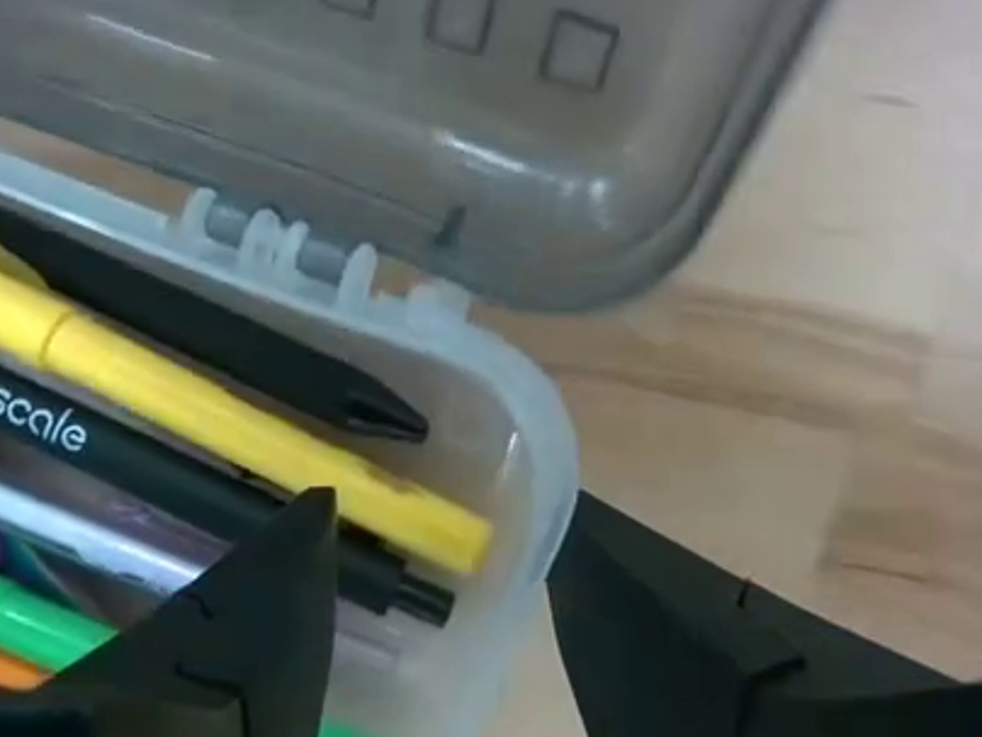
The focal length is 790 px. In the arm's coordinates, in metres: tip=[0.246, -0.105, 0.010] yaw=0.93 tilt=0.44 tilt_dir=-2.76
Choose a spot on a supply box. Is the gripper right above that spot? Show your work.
Supply box: pixel (521, 485)
Where the gripper would land: (466, 525)
Gap right in the picture ≈ 0.004 m
Gap up in the picture ≈ 0.003 m
Picture right, in the arm's axes = (cos(yaw), sin(yaw)) = (cos(0.93), sin(0.93)) = (0.598, 0.802)
Picture up, in the arm's axes = (-sin(yaw), cos(yaw)) = (-0.802, 0.598)
Move = gap right · picture right + gap up · picture up = 0.004 · (0.598, 0.802) + 0.003 · (-0.802, 0.598) = (0.000, 0.005) m
Target = tip + move = (0.246, -0.105) + (0.000, 0.005) = (0.246, -0.100) m
Length of the move = √(0.000² + 0.005²) = 0.005 m
Lined up (within 0.02 m)? 0.005 < 0.02, so yes
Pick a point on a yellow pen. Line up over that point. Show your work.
Yellow pen: pixel (96, 346)
Where the gripper would land: (466, 525)
Gap right in the picture ≈ -0.052 m
Gap up in the picture ≈ 0.025 m
Picture right, in the arm's axes = (cos(yaw), sin(yaw)) = (cos(0.93), sin(0.93)) = (0.598, 0.802)
Picture up, in the arm's axes = (-sin(yaw), cos(yaw)) = (-0.802, 0.598)
Move = gap right · picture right + gap up · picture up = -0.052 · (0.598, 0.802) + 0.025 · (-0.802, 0.598) = (-0.051, -0.027) m
Target = tip + move = (0.246, -0.105) + (-0.051, -0.027) = (0.195, -0.132) m
Length of the move = √((-0.051)² + (-0.027)²) = 0.058 m
Lined up before moving (within 0.02 m)? 0.058 ≥ 0.02, so no
